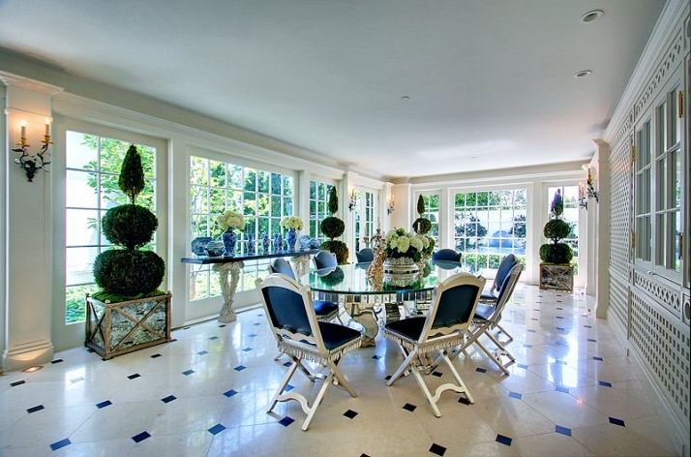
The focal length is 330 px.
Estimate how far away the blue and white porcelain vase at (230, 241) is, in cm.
415.6
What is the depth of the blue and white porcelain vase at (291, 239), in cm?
522.7
